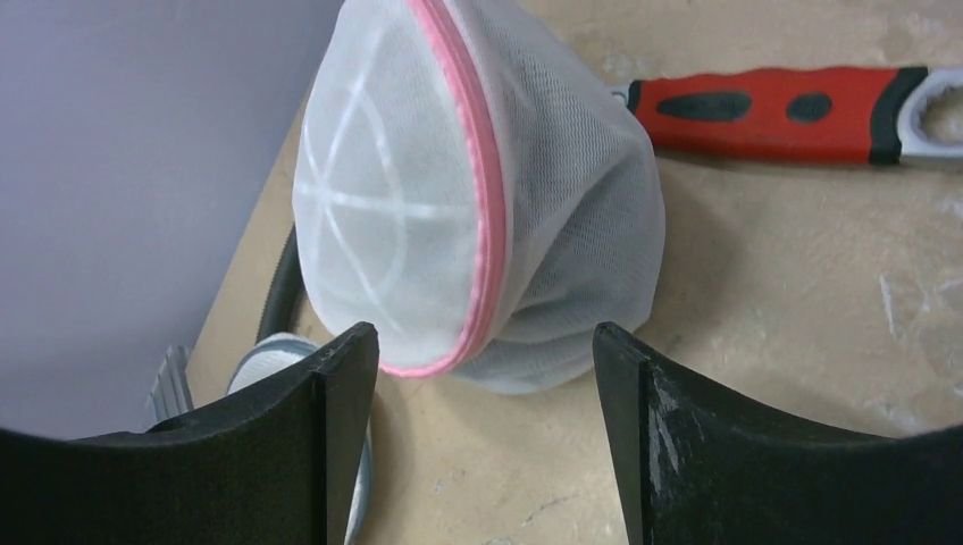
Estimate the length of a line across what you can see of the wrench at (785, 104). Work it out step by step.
Physical span ≈ 3.5 cm
Edge pixels: (785, 68), (785, 161)
Apparent span = 161 - 68 = 93 px
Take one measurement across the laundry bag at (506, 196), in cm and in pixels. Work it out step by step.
Physical span ≈ 14.9 cm
Edge pixels: (292, 196), (662, 196)
Apparent span = 662 - 292 = 370 px
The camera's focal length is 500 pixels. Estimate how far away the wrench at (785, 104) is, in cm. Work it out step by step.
Distance from the camera = focal length · physical span / apparent span = 500 · 3.5 / 93 = 18.8 cm
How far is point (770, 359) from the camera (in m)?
0.18
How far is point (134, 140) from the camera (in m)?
0.49
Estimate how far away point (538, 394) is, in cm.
24.7
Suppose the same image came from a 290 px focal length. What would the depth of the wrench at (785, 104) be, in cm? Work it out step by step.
Distance from the camera = focal length · physical span / apparent span = 290 · 3.5 / 93 = 10.9 cm
